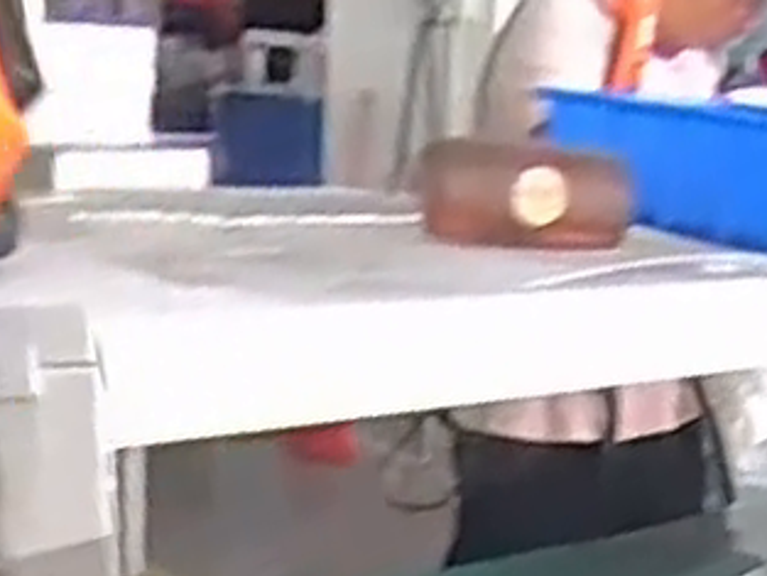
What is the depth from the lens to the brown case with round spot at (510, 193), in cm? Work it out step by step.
Opposite edges: (414, 183), (634, 203)
True span parallel to the image plane ≈ 10.6 cm
Apparent span = sqrt((634 - 414)^2 + (203 - 183)^2) = 221 px
Focal length ≈ 1640 px
Distance from the camera = focal length * true span / apparent span = 1640 * 10.6 / 221 = 78.7 cm
